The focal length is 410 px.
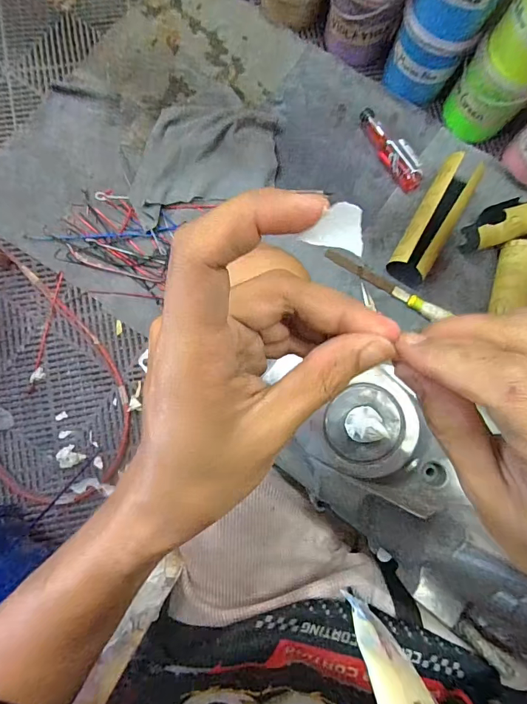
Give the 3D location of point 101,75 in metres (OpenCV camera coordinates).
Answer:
(-0.348, -0.593, 0.879)

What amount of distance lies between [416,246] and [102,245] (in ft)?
2.069

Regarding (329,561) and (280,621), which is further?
(329,561)

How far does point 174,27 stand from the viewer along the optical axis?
2.994 ft

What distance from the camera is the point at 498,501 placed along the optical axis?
0.517ft

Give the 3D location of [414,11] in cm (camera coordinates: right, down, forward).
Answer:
(28.8, -64.7, 77.9)

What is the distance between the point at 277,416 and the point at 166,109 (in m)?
0.918

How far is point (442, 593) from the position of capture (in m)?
0.307

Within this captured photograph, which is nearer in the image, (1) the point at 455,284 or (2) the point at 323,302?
(2) the point at 323,302

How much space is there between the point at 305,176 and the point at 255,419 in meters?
0.843

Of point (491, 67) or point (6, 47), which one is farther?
point (6, 47)

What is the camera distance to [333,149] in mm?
891

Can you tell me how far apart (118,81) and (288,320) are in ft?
3.135

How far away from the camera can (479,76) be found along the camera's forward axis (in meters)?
0.813

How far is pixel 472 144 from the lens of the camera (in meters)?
0.935

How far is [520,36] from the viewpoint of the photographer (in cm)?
70.2

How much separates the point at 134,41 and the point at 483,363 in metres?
1.081

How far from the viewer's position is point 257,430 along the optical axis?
0.156 m

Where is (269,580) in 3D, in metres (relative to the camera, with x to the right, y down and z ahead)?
(0.005, 0.198, 0.356)

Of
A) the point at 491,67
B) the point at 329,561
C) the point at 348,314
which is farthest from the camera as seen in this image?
the point at 491,67

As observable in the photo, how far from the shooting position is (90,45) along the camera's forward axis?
886 millimetres

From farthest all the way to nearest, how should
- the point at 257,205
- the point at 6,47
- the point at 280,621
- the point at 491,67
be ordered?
1. the point at 6,47
2. the point at 491,67
3. the point at 280,621
4. the point at 257,205

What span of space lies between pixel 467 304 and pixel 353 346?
2.813 feet
